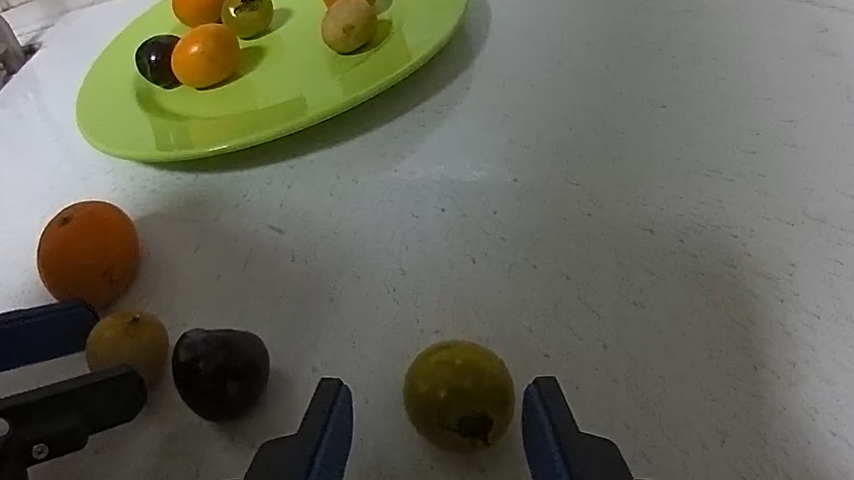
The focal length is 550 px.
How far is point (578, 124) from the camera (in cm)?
20.8
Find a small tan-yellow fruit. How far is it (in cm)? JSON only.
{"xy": [130, 336], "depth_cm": 14.2}
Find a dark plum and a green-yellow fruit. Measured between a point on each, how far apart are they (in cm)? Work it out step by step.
Dark plum: at (221, 362), depth ≈ 13.3 cm
Green-yellow fruit: at (455, 395), depth ≈ 11.9 cm
Offset across the image ≈ 6.1 cm
Depth offset = 13.3 − 11.9 = 1.4 cm
Distance = √(offset across the image² + depth offset²) = √(6.1² + 1.4²) = 6.3 cm
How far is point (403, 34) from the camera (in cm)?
24.0
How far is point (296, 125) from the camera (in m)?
0.20
